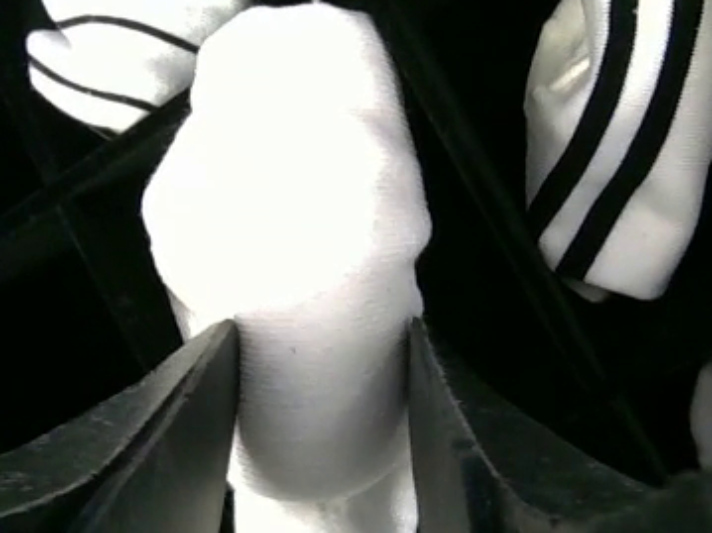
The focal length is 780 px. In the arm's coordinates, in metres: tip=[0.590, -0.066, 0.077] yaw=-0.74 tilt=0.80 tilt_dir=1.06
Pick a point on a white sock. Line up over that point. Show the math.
White sock: at (286, 220)
Going straight down, the gripper lands at: (321, 344)
Error right in the image ≈ -0.002 m
Error up in the image ≈ 0.024 m
Image right, in the arm's axes = (cos(yaw), sin(yaw)) = (cos(-0.74), sin(-0.74)) = (0.738, -0.674)
Image up, in the arm's axes = (-sin(yaw), cos(yaw)) = (0.674, 0.738)
Move = error right * image right + error up * image up = -0.002 * (0.738, -0.674) + 0.024 * (0.674, 0.738) = (0.015, 0.019) m
Target = tip + move = (0.590, -0.066) + (0.015, 0.019) = (0.605, -0.047) m
Distance to move = sqrt(0.015^2 + 0.019^2) = 0.024 m
Lined up before the move (within 0.02 m)? 0.024 >= 0.02, so no
